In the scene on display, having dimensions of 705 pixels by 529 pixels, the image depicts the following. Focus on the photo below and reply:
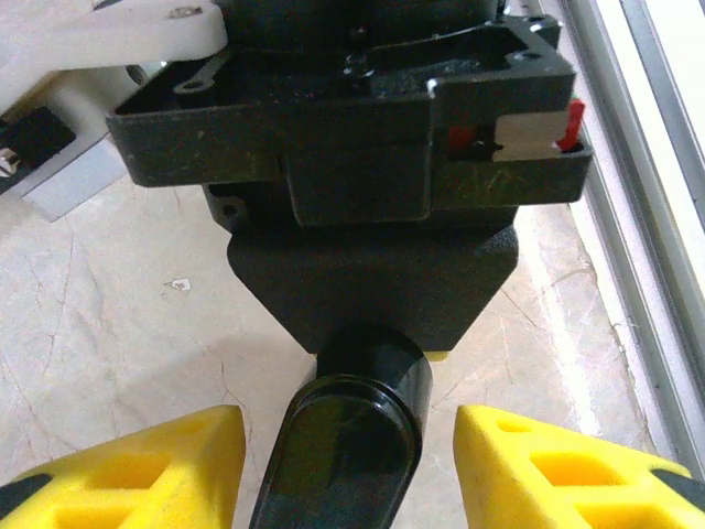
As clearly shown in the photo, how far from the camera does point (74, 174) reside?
0.312 ft

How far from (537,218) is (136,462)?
159 mm

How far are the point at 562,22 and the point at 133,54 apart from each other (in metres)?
0.18

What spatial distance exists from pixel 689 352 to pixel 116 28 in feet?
0.68

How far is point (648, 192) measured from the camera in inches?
6.78

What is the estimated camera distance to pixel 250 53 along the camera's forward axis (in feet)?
0.23

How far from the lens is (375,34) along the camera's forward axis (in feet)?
0.22

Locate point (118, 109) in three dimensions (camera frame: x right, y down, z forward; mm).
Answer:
(-30, -20, 56)

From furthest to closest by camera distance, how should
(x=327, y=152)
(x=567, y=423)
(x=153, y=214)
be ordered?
(x=153, y=214) → (x=567, y=423) → (x=327, y=152)

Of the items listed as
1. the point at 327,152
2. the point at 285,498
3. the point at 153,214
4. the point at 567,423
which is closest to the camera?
the point at 327,152

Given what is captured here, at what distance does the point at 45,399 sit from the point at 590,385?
221mm

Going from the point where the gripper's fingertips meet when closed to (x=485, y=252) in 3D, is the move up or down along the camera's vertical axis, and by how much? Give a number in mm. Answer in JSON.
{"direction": "up", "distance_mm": 38}

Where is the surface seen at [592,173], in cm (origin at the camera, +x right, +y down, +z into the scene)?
(10.0, -3.7, 17.4)

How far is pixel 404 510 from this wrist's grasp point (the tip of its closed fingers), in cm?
9.5

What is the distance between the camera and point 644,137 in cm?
17.2

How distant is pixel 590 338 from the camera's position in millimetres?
166

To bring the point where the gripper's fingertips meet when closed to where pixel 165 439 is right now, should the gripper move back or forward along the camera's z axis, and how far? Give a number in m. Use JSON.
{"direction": "back", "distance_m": 0.019}

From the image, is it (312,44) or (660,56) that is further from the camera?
(660,56)

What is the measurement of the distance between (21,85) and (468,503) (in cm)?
11.7

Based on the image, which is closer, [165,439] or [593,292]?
[165,439]

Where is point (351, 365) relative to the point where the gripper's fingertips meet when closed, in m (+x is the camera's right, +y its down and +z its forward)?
(0.000, -0.015, -0.007)

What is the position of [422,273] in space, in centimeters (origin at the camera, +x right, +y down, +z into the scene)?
(1.5, 0.2, 8.7)

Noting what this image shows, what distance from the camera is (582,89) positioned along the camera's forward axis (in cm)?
18.0

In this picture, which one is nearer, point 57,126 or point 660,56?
point 57,126

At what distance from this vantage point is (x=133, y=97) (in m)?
0.06

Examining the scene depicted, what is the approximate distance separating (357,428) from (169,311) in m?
0.13

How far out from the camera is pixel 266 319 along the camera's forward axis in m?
0.18
